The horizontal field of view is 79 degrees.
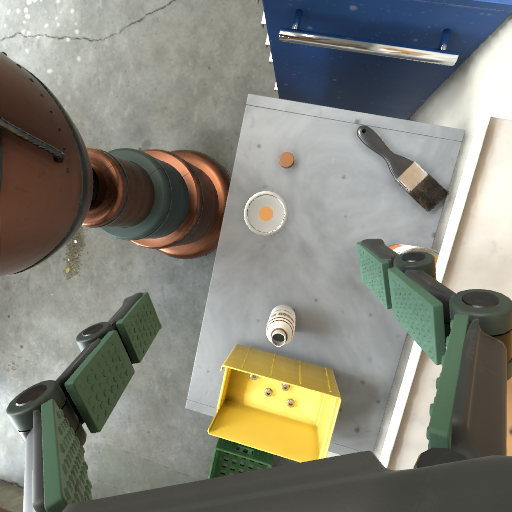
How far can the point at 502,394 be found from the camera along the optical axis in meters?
0.074

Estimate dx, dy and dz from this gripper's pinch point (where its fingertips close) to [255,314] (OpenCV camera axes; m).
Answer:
(0.000, 0.115, 0.546)

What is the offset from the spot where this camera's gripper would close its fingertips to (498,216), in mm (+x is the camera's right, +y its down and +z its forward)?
(257, -62, 158)

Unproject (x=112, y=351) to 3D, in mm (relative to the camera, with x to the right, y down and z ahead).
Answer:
(-62, 41, 133)

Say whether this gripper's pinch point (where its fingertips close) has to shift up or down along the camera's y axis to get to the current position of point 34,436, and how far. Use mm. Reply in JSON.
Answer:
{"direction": "down", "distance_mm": 31}

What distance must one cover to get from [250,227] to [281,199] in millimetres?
92

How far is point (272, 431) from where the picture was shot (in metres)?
0.665

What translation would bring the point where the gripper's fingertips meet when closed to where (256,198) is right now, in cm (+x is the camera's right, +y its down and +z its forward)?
(0.2, -14.8, 51.9)

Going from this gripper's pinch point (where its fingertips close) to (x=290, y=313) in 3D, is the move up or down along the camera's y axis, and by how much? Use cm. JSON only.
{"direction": "down", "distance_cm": 10.1}

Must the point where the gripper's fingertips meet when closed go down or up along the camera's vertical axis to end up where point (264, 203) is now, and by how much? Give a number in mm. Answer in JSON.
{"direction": "up", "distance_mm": 136}

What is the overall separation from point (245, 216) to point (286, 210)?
92 mm

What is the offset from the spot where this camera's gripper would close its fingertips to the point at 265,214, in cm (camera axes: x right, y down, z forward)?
(2.2, -11.2, 51.9)

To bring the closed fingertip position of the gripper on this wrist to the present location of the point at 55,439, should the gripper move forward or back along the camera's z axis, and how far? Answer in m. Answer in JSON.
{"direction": "back", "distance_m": 0.085}

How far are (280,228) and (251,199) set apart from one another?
91 mm

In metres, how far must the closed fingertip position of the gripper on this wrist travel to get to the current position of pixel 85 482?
0.103

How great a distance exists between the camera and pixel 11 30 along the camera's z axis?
5.560 ft

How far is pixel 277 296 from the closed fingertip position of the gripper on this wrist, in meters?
0.541

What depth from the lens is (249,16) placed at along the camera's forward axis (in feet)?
4.955

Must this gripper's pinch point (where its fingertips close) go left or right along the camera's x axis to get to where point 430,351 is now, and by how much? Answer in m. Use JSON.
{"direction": "right", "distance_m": 0.062}

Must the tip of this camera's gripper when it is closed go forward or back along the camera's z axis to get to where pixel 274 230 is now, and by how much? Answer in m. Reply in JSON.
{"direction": "forward", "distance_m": 0.518}
